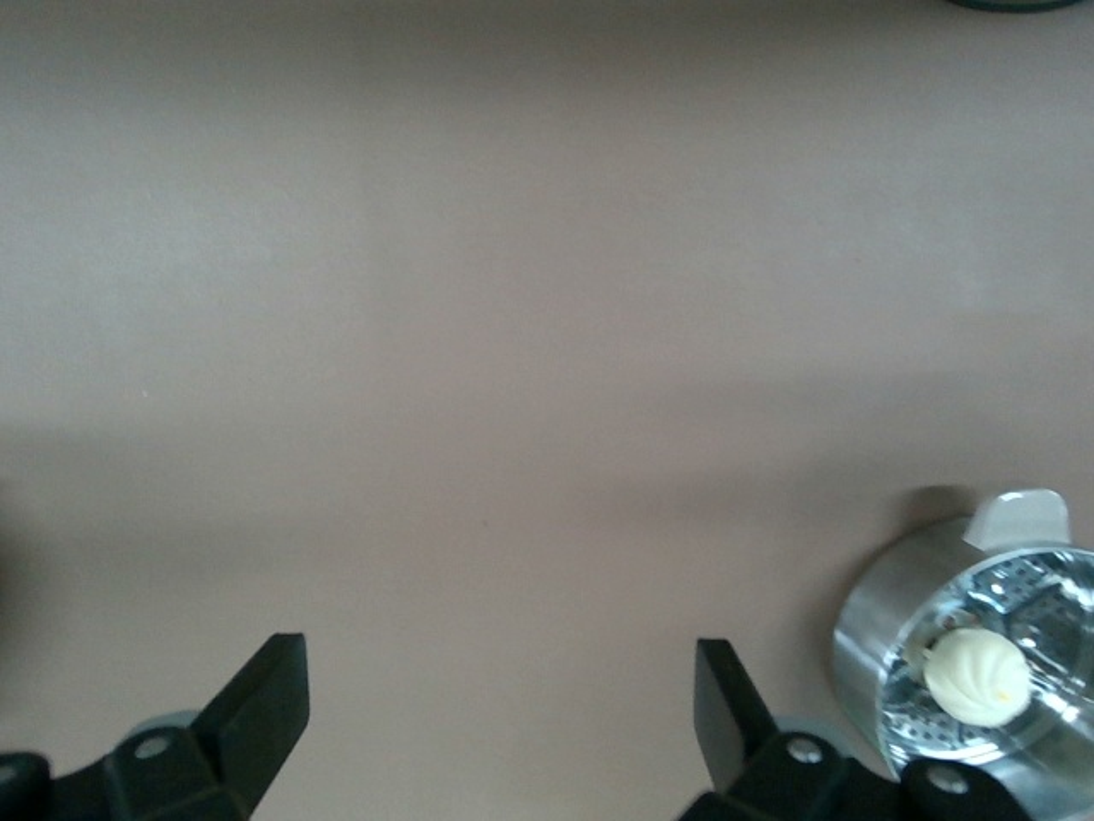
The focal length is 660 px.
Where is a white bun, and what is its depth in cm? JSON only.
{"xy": [976, 676], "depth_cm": 53.2}
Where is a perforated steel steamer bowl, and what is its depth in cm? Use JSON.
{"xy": [891, 650], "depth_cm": 48.5}
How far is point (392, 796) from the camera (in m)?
0.577
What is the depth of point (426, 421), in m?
0.520
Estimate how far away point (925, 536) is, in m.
0.538
